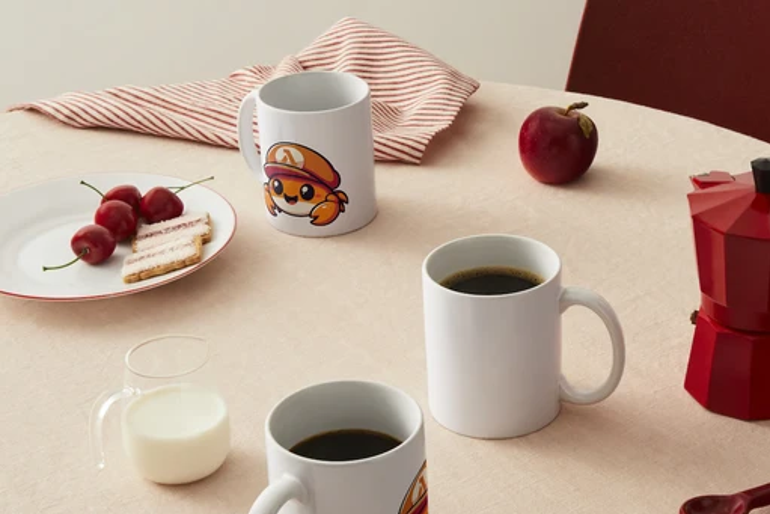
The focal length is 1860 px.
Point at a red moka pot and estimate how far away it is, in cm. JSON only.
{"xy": [766, 291], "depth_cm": 105.7}
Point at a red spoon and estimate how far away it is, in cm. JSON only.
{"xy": [742, 504], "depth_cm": 100.4}
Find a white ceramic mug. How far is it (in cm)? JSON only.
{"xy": [341, 508], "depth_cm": 91.6}
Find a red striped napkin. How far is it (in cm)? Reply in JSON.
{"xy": [345, 45], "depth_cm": 159.1}
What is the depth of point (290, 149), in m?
1.30
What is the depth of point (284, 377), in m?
1.15
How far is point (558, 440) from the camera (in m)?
1.08
